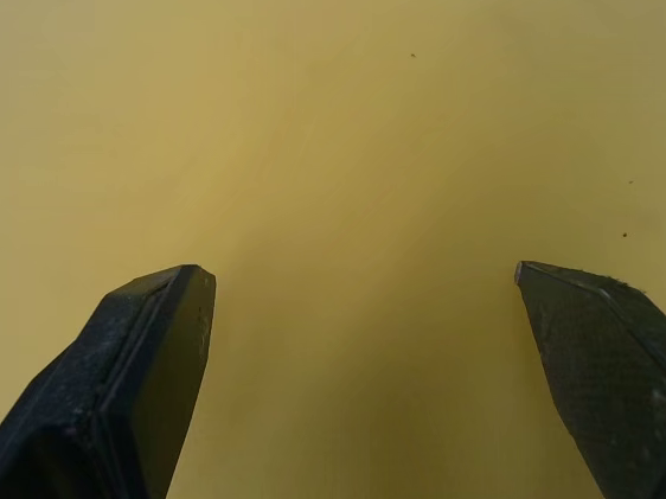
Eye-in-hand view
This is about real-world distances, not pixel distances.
<question>I'm wondering how far point (386, 268) is from point (548, 299). Roughly is fine.</question>
<answer>That's roughly 0.04 m.</answer>
<question>Work out whether point (386, 268) or point (548, 299) is the more distant one.</question>
<answer>point (386, 268)</answer>
<question>Tell me the distance from the camera to point (300, 269). Roughly is fine.</question>
<answer>I'd say 0.11 m.</answer>
<question>i need the depth for point (572, 301)
Roughly is fine.</question>
<answer>Its depth is about 0.08 m.</answer>
